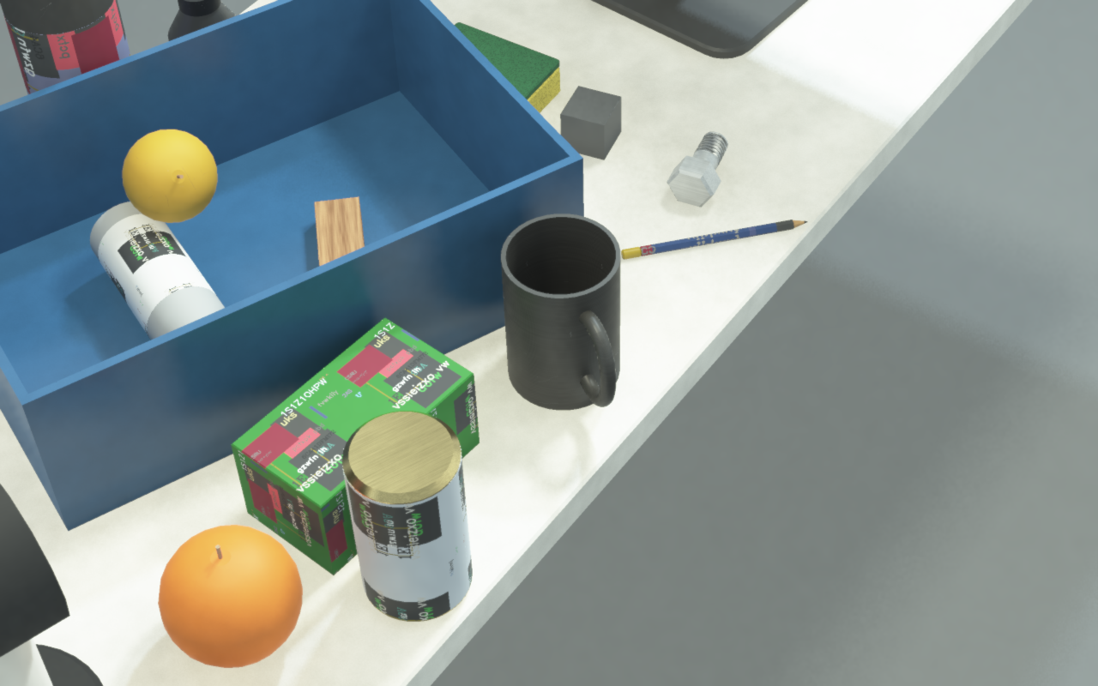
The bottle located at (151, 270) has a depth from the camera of 1.20 meters.
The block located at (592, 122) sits 1.32 meters from the camera.
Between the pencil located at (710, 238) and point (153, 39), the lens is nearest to the pencil located at (710, 238).
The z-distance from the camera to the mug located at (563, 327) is 1.12 meters.
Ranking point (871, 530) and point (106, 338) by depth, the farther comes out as point (871, 530).
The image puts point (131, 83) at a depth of 1.26 meters.
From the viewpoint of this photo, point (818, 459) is 2.17 meters away.
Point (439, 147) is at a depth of 1.35 meters.
